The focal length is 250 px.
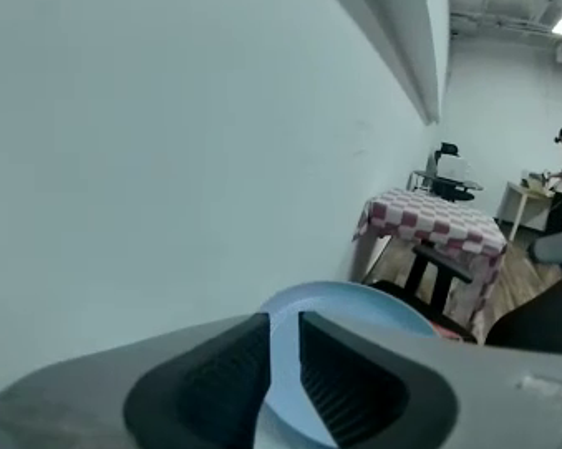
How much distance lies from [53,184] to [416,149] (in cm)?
298.7

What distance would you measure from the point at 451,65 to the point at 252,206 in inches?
187.72

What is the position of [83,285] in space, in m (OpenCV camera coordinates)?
(-0.202, 0.070, 0.220)

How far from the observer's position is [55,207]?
17.7 centimetres

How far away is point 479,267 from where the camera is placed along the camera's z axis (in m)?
0.859

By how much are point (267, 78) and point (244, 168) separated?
14.5 cm

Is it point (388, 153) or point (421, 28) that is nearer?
point (421, 28)

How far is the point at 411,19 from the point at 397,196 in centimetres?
84.2

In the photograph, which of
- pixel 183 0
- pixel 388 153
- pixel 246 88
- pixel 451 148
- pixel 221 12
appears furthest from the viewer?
pixel 451 148

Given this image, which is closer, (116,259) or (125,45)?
(125,45)

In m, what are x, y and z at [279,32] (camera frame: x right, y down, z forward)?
(-0.003, -0.299, 0.321)

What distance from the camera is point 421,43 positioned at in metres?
0.824

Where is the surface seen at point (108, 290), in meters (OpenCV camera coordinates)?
(-0.189, 0.079, 0.246)

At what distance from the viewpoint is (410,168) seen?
92.37 inches

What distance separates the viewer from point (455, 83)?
10.648ft

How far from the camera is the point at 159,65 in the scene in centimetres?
20.7

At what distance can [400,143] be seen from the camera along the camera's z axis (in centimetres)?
148.3

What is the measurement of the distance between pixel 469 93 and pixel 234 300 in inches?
187.38

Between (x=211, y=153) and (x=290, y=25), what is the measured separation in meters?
0.262

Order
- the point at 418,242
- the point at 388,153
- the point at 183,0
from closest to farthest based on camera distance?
1. the point at 183,0
2. the point at 418,242
3. the point at 388,153

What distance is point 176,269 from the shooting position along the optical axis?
0.321 m

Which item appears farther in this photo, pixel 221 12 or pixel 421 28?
pixel 421 28

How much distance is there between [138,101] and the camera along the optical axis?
8.10 inches
